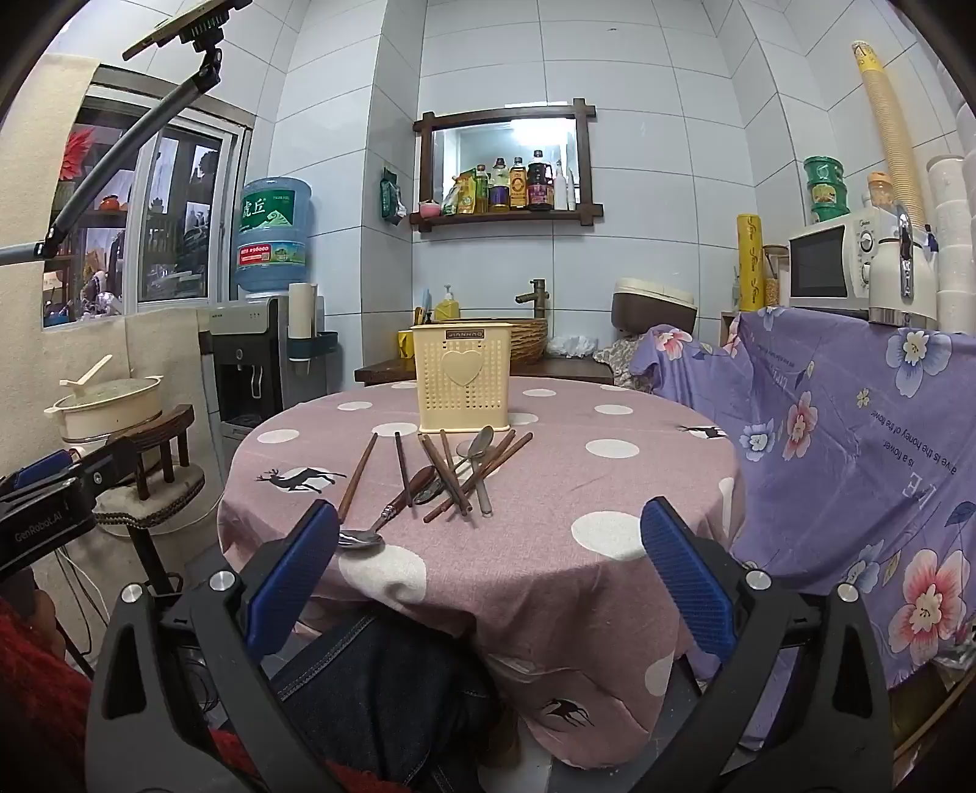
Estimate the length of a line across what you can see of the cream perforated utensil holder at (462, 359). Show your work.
Physical size ≈ 13.0 cm
Edges: (416, 377), (509, 376)
Apparent size = √((509 - 416)² + (377 - 376)²) = 93 px
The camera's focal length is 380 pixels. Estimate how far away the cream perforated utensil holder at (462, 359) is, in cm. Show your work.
Distance = focal length × physical size / apparent size = 380 × 13.0 / 93 = 53.1 cm
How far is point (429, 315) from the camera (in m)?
1.483
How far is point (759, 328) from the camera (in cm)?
93.0
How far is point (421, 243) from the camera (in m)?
1.475
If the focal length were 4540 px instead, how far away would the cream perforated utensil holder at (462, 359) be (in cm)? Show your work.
Distance = focal length × physical size / apparent size = 4540 × 13.0 / 93 = 634.6 cm
